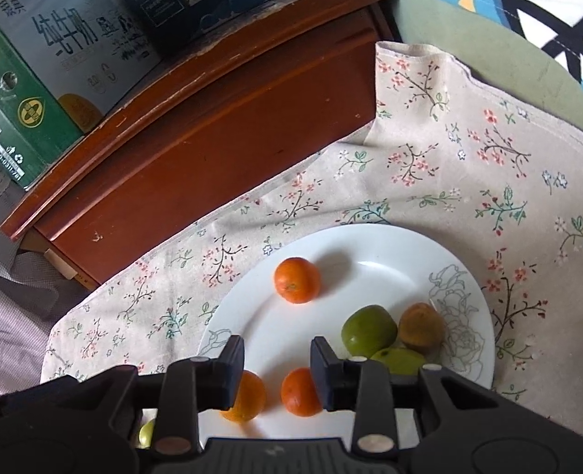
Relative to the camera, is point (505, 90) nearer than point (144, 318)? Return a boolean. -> true
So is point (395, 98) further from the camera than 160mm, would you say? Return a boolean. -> true
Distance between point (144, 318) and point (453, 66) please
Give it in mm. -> 369mm
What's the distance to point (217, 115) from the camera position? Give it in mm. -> 303mm
